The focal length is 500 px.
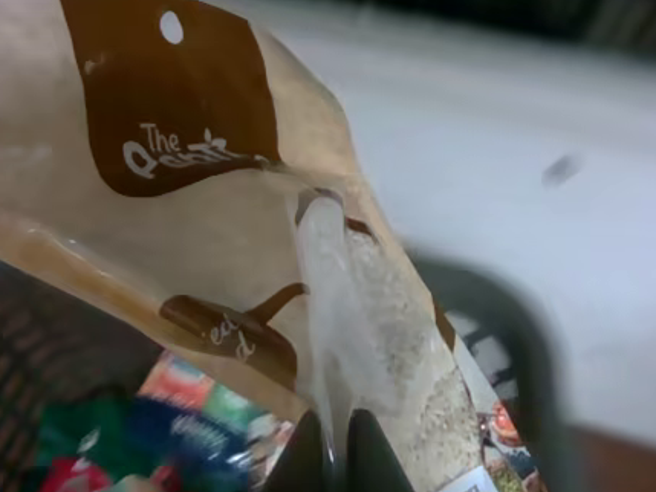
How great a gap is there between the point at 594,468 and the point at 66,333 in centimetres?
56.8

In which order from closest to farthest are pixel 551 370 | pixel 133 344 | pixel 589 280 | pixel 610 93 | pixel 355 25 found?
pixel 551 370
pixel 610 93
pixel 355 25
pixel 589 280
pixel 133 344

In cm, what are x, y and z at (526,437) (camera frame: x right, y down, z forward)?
(11.9, 11.4, 29.0)

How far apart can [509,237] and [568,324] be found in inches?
4.84

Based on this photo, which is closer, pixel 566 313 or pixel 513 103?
pixel 513 103

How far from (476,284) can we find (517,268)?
108 mm

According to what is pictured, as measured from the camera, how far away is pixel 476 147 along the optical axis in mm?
372

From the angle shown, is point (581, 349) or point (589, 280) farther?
point (581, 349)

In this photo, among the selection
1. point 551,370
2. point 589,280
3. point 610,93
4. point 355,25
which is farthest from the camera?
point 589,280

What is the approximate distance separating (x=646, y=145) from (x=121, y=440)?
47.0 centimetres

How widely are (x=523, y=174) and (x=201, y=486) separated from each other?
0.35 m

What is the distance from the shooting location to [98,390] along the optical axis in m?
0.47

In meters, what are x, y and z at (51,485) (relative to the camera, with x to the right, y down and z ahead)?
(-0.231, 0.200, 0.416)

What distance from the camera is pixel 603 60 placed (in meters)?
0.35

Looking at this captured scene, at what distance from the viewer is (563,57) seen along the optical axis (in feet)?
1.16

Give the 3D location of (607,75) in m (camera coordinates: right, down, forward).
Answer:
(0.199, -0.121, 0.347)

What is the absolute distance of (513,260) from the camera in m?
0.44

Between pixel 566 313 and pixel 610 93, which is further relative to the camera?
pixel 566 313

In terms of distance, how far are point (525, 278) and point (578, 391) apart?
0.612ft

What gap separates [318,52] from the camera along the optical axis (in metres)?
0.36

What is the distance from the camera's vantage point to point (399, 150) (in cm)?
39.3

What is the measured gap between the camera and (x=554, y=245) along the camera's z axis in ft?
1.35

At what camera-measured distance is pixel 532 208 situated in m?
0.39
